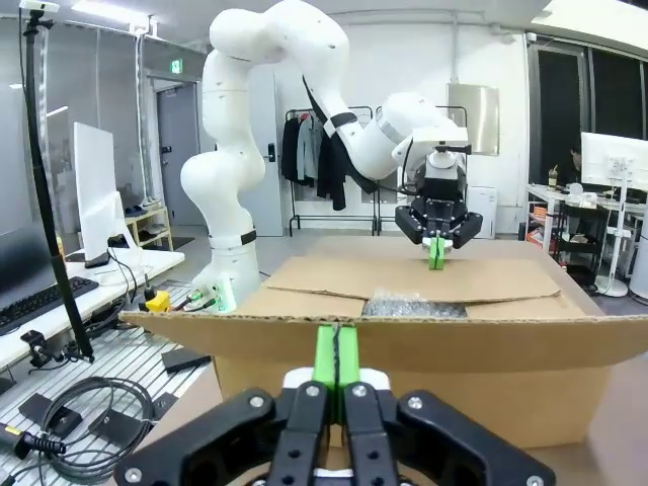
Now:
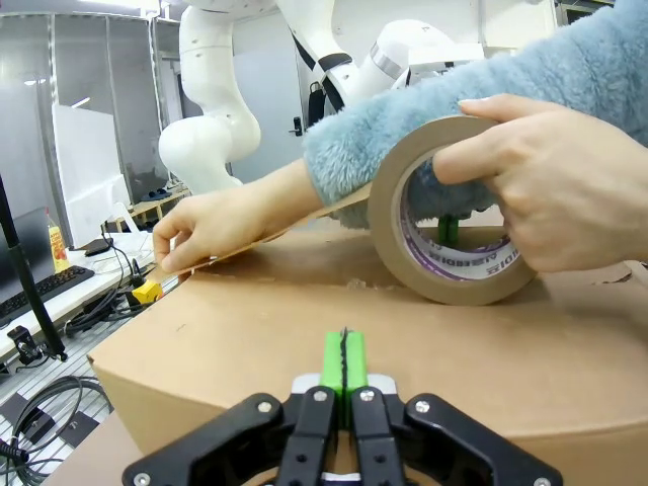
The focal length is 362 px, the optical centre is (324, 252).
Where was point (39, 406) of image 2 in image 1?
[66, 404]
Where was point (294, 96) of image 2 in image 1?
[271, 123]
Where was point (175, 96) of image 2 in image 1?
[154, 114]
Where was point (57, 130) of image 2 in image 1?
[77, 147]
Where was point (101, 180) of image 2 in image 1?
[103, 196]
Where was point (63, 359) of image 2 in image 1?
[91, 361]
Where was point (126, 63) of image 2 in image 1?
[111, 77]
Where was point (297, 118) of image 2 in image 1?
[271, 145]
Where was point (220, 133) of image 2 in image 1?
[235, 168]
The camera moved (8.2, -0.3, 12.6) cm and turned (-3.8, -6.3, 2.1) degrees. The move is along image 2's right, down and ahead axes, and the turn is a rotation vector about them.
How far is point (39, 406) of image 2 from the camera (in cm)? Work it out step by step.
In image 1: (66, 404)
Lens distortion: too large to triangulate
Depth by eye ≈ 45.0 cm
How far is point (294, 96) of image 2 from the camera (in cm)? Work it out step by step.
In image 1: (271, 123)
Lens distortion: too large to triangulate
Depth by eye ≈ 363.9 cm
